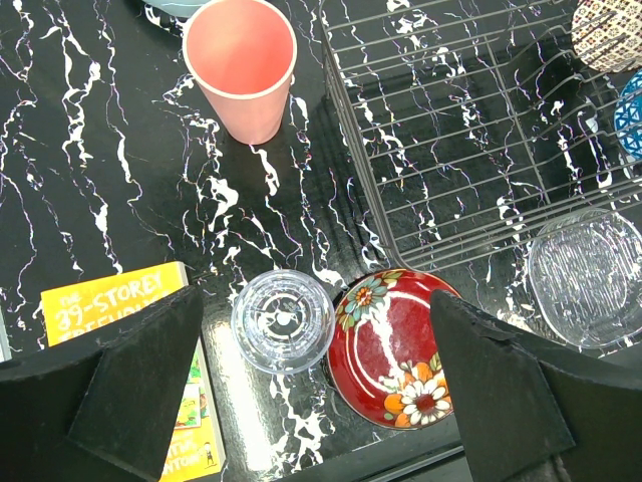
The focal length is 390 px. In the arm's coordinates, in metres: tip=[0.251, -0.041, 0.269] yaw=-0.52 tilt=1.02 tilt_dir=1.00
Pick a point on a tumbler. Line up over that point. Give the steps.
Tumbler: at (283, 321)
Where the gripper would land: (296, 302)
Gap right in the picture ≈ -0.013 m
Gap up in the picture ≈ -0.020 m
Picture right, in the arm's axes = (cos(yaw), sin(yaw)) = (cos(-0.52), sin(-0.52)) = (0.868, -0.497)
Picture up, in the arm's axes = (-sin(yaw), cos(yaw)) = (0.497, 0.868)
Move = gap right × picture right + gap up × picture up = -0.013 × (0.868, -0.497) + (-0.020) × (0.497, 0.868) = (-0.021, -0.011) m
New position = tip + move = (0.251, -0.041) + (-0.021, -0.011) = (0.230, -0.052) m
Distance to move = √((-0.021)² + (-0.011)²) = 0.024 m
Lined up already (within 0.02 m)? 0.024 ≥ 0.02, so no
